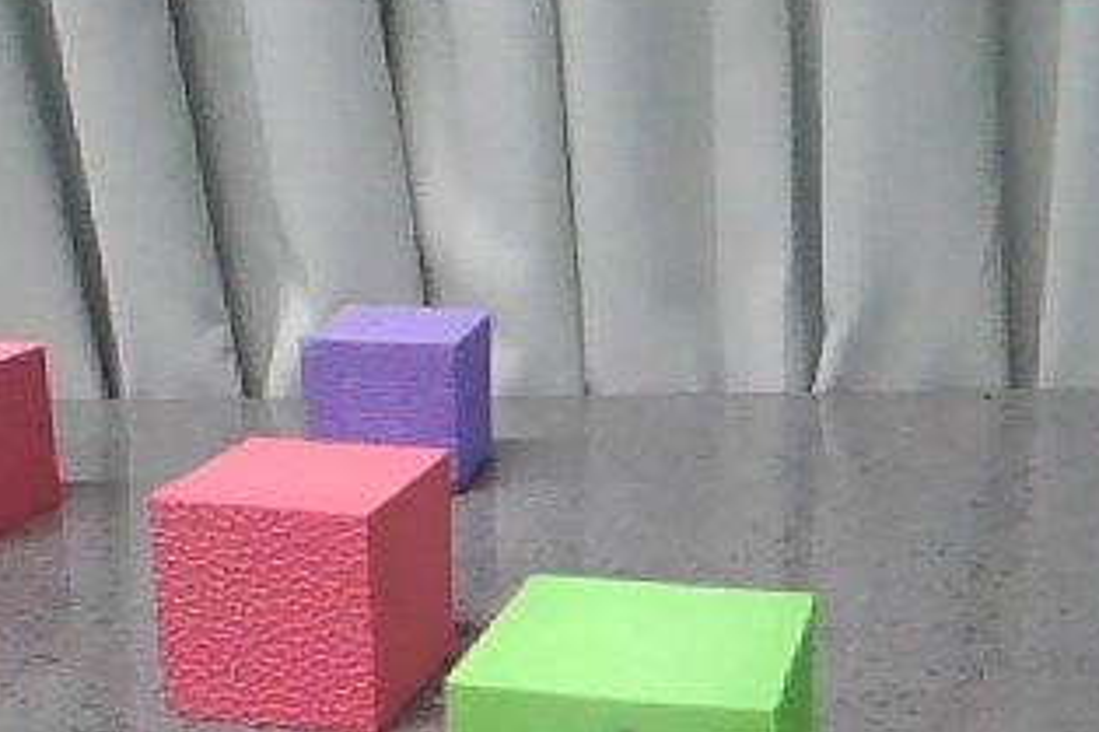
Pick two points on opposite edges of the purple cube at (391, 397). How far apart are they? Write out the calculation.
Physical size ≈ 6.8 cm
Edges: (306, 397), (488, 397)
Size in the image = 488 - 306 = 182 px
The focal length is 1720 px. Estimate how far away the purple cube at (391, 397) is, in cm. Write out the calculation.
Distance = focal length * physical size / size in the image = 1720 * 6.8 / 182 = 64.3 cm
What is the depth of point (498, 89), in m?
0.75
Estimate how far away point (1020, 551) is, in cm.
56.0
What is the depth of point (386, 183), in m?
0.77
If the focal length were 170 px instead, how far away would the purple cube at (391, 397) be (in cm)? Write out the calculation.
Distance = focal length * physical size / size in the image = 170 * 6.8 / 182 = 6.4 cm
